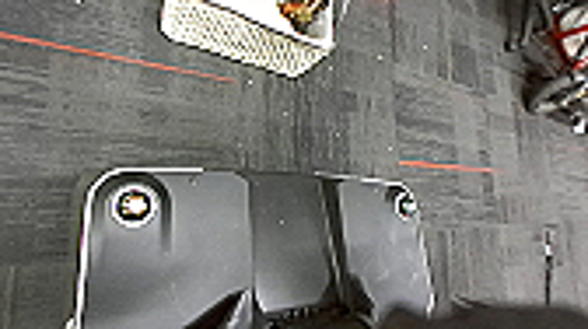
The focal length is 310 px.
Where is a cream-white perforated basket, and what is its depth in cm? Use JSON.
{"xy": [239, 29], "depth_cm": 71.5}
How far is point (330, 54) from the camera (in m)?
1.031
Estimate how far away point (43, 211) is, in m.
0.591
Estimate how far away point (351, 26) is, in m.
1.092
